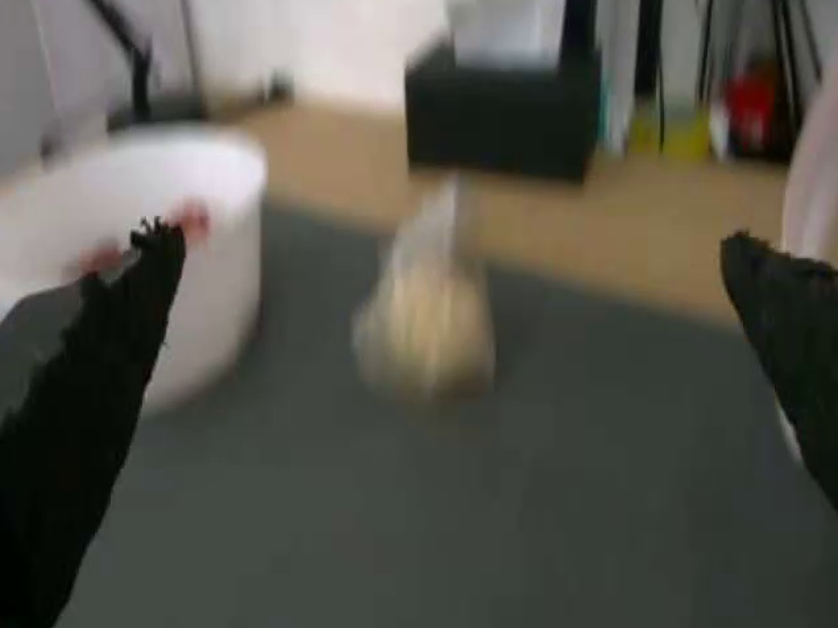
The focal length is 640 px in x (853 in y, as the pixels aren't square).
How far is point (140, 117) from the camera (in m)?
0.939
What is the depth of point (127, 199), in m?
0.589
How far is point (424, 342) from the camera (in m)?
0.445
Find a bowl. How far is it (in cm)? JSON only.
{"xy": [20, 242], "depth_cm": 52.3}
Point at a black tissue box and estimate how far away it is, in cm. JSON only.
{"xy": [476, 117], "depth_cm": 70.4}
